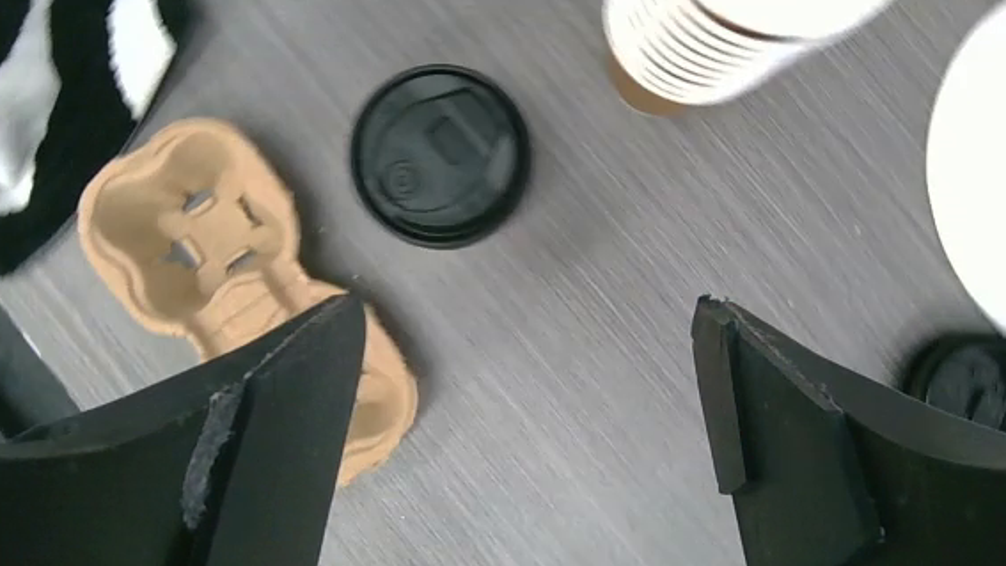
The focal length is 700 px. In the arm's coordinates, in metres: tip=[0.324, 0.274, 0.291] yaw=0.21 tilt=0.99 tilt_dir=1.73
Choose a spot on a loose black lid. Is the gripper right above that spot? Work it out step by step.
Loose black lid: at (985, 384)
Spot straight below the gripper: (509, 312)
Offset right in the picture: about 0.286 m
Offset up in the picture: about -0.043 m
Picture right, in the arm's axes = (cos(yaw), sin(yaw)) = (cos(0.21), sin(0.21)) = (0.978, 0.208)
Picture up, in the arm's axes = (-sin(yaw), cos(yaw)) = (-0.208, 0.978)
Move = offset right * picture right + offset up * picture up = 0.286 * (0.978, 0.208) + (-0.043) * (-0.208, 0.978) = (0.289, 0.017) m
Goal = tip + move = (0.324, 0.274) + (0.289, 0.017) = (0.613, 0.291) m
Distance to move = sqrt(0.289^2 + 0.017^2) = 0.289 m
Lined up (within 0.02 m)? 0.289 >= 0.02, so no
